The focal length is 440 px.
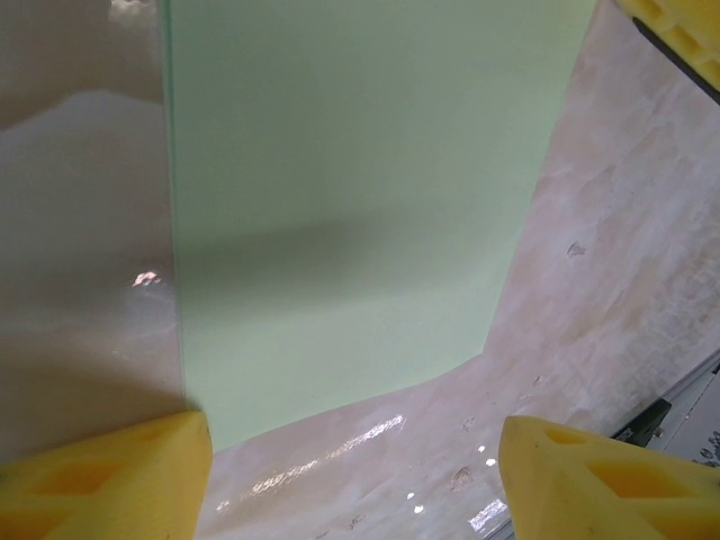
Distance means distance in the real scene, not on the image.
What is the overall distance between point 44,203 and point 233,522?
9.5 cm

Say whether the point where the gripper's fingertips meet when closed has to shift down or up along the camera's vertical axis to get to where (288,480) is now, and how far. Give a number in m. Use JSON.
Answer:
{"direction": "down", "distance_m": 0.023}

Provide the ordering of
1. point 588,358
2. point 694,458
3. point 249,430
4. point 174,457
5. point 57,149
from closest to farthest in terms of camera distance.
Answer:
point 57,149, point 174,457, point 249,430, point 588,358, point 694,458

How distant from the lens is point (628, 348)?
26.2cm

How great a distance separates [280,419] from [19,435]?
2.05 inches

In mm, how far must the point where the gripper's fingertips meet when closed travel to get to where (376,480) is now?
69

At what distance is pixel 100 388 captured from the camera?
0.08 m

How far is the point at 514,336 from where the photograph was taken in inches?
6.36

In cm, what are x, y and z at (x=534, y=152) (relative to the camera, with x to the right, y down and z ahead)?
(4.8, -3.2, 11.6)

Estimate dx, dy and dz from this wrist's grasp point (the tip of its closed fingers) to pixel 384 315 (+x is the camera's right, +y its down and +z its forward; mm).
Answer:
(7, -24, 17)

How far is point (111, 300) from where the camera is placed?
0.07 meters

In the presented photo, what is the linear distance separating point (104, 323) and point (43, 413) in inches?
0.72

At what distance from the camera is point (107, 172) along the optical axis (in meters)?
0.06

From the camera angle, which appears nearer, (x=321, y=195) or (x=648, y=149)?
(x=321, y=195)

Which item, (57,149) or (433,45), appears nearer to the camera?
(57,149)

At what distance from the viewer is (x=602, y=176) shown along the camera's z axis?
14.3 cm

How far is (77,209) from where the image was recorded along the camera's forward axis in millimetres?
61

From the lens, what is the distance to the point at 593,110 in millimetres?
122

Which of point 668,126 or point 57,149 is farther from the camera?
point 668,126

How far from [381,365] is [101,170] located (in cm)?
8.3

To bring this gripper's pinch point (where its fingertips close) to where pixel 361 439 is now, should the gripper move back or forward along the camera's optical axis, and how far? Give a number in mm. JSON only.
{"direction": "forward", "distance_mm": 39}

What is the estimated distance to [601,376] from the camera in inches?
10.08

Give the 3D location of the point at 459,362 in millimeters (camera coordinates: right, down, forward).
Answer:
(35, 29, 146)

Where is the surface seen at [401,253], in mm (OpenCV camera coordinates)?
(11, -5, 104)

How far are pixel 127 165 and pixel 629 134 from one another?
0.15 metres

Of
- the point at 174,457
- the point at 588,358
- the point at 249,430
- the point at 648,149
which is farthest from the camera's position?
the point at 588,358
